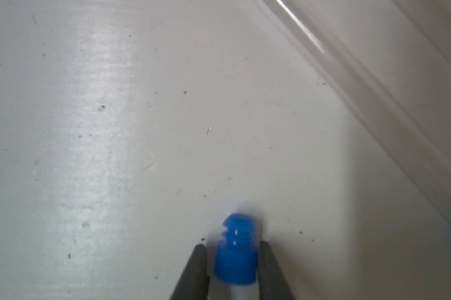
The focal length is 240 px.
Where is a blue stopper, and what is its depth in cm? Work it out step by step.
Pixel: (237, 249)
Edges: (217, 247), (257, 250)
Apparent span = sqrt((257 - 217)**2 + (250 - 247)**2) = 40 px
Real span ~ 1.6 cm
Depth = focal length * real span / apparent span = 240 * 1.6 / 40 = 9.6 cm
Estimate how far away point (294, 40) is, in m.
0.106
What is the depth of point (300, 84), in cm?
10.5
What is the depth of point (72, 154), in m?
0.100
